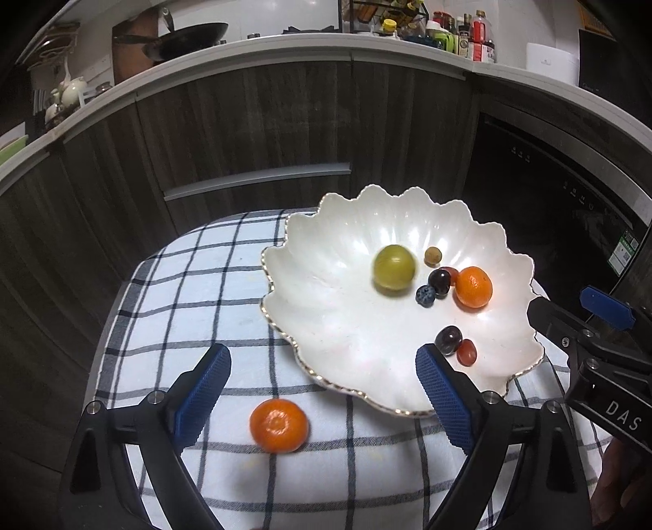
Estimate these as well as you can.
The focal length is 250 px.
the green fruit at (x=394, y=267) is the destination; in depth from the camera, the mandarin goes farther
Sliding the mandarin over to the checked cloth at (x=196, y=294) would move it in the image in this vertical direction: up.
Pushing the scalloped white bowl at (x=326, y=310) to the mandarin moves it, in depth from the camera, closer
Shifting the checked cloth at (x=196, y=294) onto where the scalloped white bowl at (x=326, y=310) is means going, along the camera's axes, 15.7 centimeters right, 1.3 centimeters down and 2.3 centimeters back.
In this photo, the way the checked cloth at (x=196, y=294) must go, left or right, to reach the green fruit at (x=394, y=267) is right.
